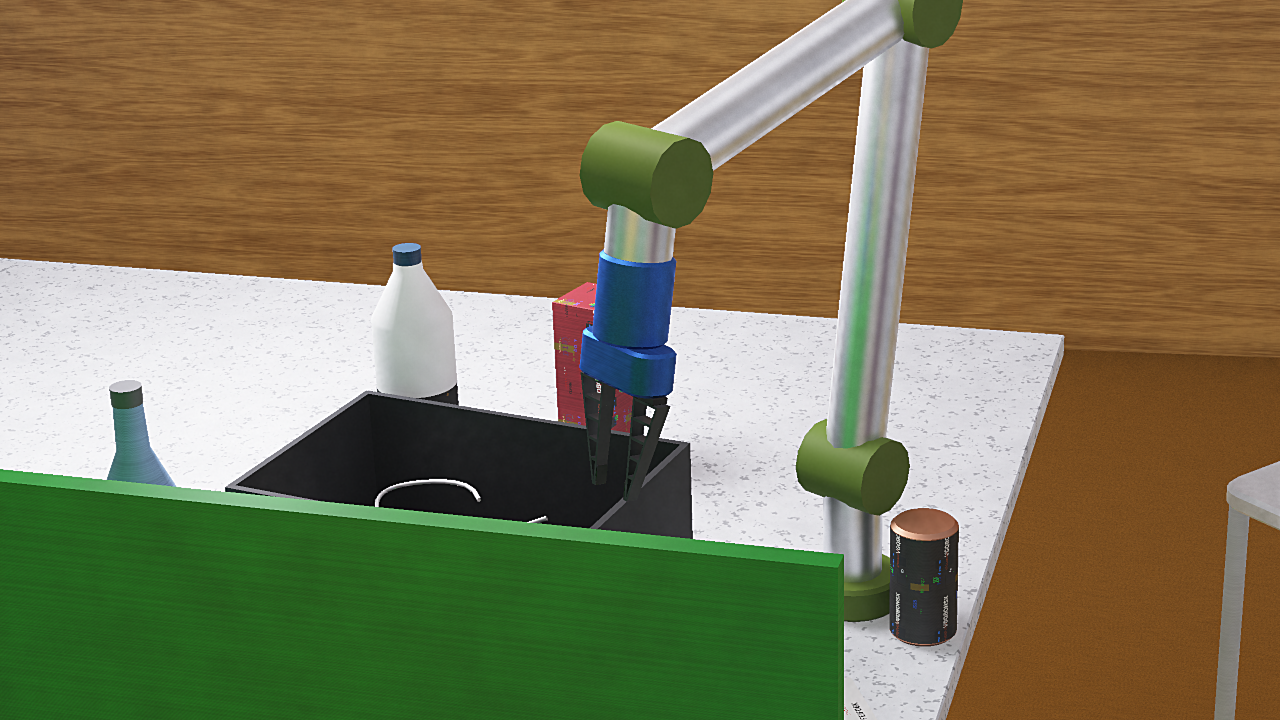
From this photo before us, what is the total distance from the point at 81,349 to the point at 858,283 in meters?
1.285

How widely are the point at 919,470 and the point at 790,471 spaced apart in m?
0.147

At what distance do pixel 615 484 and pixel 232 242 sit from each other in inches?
115.74

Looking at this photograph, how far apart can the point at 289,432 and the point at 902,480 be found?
2.795 ft

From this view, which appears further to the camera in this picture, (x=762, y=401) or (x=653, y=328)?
(x=762, y=401)

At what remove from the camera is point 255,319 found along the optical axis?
3.124 m

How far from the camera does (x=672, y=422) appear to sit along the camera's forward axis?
274.8cm

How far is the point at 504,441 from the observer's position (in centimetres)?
236.6

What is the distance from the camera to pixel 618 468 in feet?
7.597

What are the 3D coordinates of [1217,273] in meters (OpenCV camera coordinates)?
(1.191, -0.178, 4.694)

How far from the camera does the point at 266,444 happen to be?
2728 mm

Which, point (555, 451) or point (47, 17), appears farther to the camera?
point (47, 17)

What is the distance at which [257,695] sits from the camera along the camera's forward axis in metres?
1.684

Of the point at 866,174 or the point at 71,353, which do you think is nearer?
the point at 866,174

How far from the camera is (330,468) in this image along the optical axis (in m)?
2.373

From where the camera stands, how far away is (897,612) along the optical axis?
2219 millimetres

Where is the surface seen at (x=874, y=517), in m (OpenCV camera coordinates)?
(0.233, 0.156, 2.257)

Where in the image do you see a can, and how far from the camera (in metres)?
(923, 576), 2.188 metres
